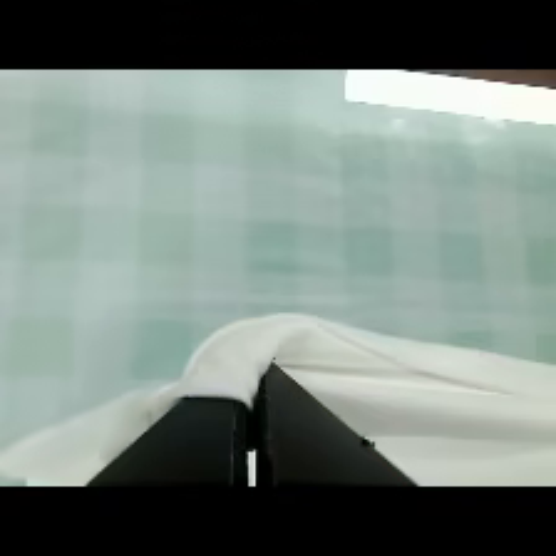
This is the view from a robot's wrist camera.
**Question:** Which is at a greater distance from the camera, the spot at (98, 261) or the spot at (534, 249)?
**Answer:** the spot at (534, 249)

**Question:** I'm wondering how far the spot at (505, 132) is from the spot at (534, 249). Answer in millimetres.
**Answer:** 102 millimeters

**Question:** Depth estimate for the spot at (100, 232), please. Answer in millimetres.
**Answer:** 410 millimeters

**Question:** What's the distance to the spot at (348, 93) from the camera position (millimetres)?
**Answer:** 477 millimeters

**Question:** Guess how far the spot at (348, 246) is from the lens. Answer in millimetres.
**Answer:** 450 millimeters

**Question:** Depth to the spot at (532, 346), please. Answer in millimetres.
**Answer:** 460 millimeters

**Question:** what depth is the spot at (505, 132) at
Answer in millimetres.
**Answer:** 501 millimeters

